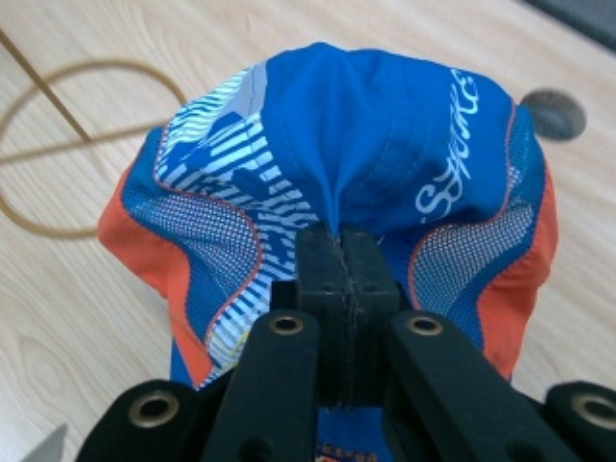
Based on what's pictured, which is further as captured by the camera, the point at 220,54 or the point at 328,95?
the point at 220,54

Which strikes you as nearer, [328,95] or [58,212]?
[328,95]

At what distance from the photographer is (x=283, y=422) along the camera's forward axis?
51 millimetres

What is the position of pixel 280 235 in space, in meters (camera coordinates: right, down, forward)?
(-0.009, 0.002, 0.133)

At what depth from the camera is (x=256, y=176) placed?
120 millimetres

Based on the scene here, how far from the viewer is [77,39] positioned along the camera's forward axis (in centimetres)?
35.8

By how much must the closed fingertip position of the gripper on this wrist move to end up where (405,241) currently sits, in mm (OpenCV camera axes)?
(27, -3, 28)

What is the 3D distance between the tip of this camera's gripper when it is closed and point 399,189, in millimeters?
32

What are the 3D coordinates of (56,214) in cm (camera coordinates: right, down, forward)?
(-18.0, -1.2, 29.4)

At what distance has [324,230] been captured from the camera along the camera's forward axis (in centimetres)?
12.1

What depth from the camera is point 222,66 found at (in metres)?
0.35

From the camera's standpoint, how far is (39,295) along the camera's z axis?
0.891 feet

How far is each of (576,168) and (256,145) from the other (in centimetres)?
28.0

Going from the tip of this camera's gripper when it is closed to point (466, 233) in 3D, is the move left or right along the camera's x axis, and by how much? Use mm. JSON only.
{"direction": "right", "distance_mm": 46}

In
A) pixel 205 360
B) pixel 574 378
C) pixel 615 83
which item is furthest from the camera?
pixel 615 83

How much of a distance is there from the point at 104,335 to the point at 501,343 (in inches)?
8.98

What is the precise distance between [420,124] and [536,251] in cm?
5.9

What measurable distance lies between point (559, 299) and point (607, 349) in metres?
0.04

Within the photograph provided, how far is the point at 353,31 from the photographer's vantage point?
361mm

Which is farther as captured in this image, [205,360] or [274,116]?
[205,360]

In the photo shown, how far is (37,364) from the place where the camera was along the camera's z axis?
10.03 inches

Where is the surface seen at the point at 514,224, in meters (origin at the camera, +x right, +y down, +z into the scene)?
(0.068, -0.002, 0.138)

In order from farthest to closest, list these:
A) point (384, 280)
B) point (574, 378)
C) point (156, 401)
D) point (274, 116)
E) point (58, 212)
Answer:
point (58, 212) → point (574, 378) → point (274, 116) → point (384, 280) → point (156, 401)

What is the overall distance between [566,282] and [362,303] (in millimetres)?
252

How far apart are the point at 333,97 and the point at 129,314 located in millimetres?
205

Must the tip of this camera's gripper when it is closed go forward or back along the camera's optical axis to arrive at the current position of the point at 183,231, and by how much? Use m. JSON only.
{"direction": "forward", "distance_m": 0.026}

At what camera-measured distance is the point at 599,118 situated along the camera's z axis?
32.4cm
